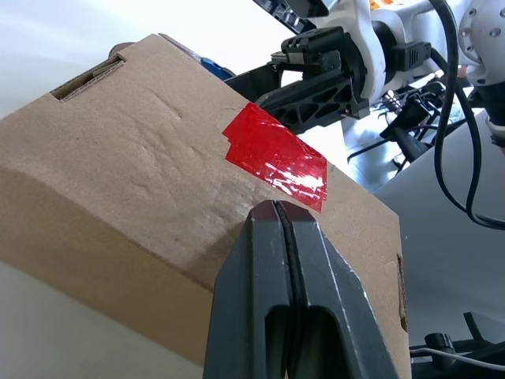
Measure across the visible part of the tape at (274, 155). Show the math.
Actual span ≈ 4.9 cm
Edge pixels: (229, 124), (327, 193)
Apparent span = √((327 - 229)² + (193 - 124)²) = 120 px
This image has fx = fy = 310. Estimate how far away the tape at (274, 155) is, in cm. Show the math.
Distance = focal length × actual span / apparent span = 310 × 4.9 / 120 = 12.7 cm
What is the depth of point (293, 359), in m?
0.063
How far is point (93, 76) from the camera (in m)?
0.104
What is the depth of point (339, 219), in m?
0.124
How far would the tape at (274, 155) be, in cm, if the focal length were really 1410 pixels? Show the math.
Distance = focal length × actual span / apparent span = 1410 × 4.9 / 120 = 57.6 cm
